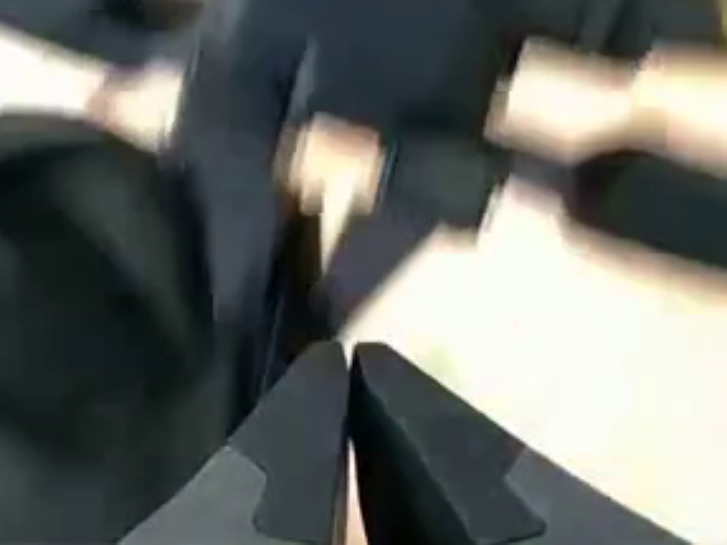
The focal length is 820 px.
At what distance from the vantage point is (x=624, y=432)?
11.29 inches

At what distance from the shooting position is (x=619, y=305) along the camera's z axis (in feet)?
1.11

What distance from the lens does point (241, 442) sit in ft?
0.25

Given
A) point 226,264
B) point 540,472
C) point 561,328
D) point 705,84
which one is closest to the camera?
point 540,472

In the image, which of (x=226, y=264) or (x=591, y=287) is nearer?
(x=226, y=264)

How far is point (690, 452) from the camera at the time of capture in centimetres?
28.3

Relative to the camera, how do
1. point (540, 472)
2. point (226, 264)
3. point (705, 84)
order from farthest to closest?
point (705, 84)
point (226, 264)
point (540, 472)

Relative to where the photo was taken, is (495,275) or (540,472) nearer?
(540,472)

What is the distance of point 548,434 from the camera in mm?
283

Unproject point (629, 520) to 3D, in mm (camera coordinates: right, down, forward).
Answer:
(20, 18, 64)

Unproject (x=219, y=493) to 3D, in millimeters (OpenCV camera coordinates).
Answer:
(-12, 17, 65)

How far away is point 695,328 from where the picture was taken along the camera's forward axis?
1.083 feet

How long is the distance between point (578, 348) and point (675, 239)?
146 millimetres

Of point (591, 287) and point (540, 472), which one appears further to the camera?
point (591, 287)

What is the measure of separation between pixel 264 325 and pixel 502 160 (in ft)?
0.22

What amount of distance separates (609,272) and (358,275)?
193 millimetres

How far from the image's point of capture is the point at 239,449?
0.07 meters

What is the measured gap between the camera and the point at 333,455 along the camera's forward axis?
0.07 meters

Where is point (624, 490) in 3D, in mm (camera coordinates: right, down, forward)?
(80, 67, 268)

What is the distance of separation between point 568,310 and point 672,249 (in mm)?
159

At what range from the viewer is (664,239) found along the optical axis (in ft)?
0.57

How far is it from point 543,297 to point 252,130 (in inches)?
7.52

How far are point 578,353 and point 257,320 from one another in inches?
6.35
